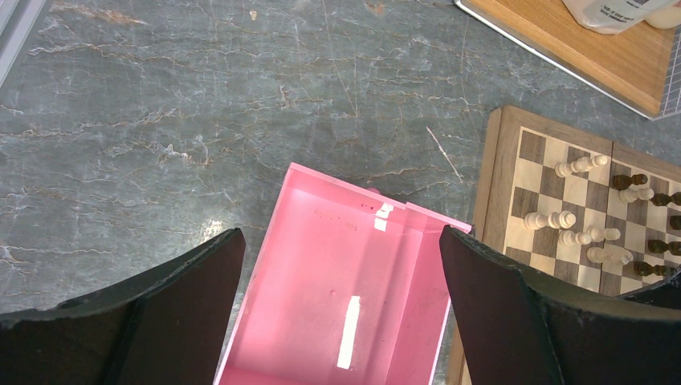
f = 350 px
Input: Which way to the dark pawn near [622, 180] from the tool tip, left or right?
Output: The answer is right.
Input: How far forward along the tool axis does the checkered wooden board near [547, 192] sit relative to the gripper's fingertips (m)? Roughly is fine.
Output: About 0.15m, forward only.
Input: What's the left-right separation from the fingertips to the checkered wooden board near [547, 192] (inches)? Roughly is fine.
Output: 8in to the right to line up with the checkered wooden board near [547, 192].
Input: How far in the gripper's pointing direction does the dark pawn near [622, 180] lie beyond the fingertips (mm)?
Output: Around 170mm to go.
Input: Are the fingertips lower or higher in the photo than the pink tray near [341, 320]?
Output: The fingertips are higher in the photo.
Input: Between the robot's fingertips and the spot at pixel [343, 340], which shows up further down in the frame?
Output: The spot at pixel [343, 340] is further down in the frame.
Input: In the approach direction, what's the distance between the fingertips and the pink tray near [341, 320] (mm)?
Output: Still 29mm.
